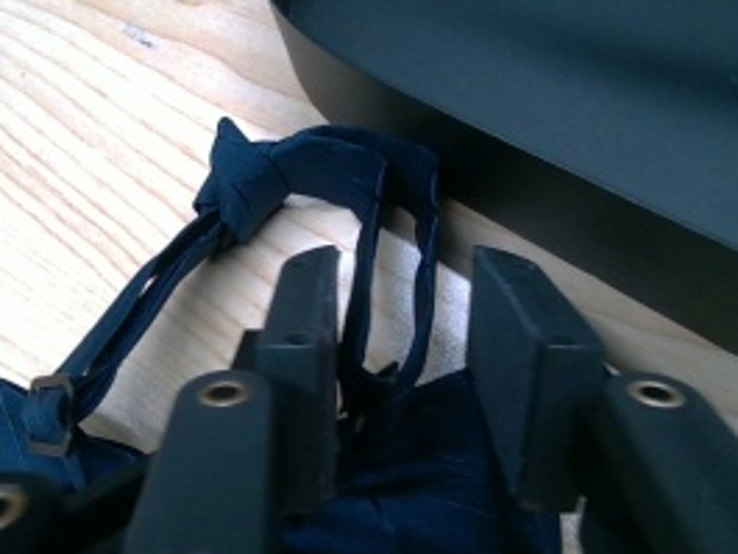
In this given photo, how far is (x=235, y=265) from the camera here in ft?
0.448

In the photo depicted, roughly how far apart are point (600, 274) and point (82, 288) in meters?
0.116

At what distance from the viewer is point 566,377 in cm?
7.3

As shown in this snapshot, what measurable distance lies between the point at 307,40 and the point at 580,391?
9.1 cm

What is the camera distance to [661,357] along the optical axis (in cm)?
11.1

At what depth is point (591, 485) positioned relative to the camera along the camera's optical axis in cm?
7.1

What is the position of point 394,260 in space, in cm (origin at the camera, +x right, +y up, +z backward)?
(0.5, 0.3, -12.6)

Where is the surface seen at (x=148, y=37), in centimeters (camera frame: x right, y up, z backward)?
(-6.8, 7.4, -18.5)

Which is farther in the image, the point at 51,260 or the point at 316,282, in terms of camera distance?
the point at 51,260

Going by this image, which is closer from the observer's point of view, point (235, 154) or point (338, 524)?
point (338, 524)

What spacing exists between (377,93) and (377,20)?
2.29 inches

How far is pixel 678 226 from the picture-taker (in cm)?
9.0

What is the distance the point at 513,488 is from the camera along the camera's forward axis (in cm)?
8.1

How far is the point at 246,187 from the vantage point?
0.117 m

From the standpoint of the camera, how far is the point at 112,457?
98 mm

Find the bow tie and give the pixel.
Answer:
(310,176)

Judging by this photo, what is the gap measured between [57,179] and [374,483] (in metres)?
0.127

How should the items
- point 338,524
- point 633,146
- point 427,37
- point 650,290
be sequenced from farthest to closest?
point 427,37 > point 633,146 > point 650,290 > point 338,524
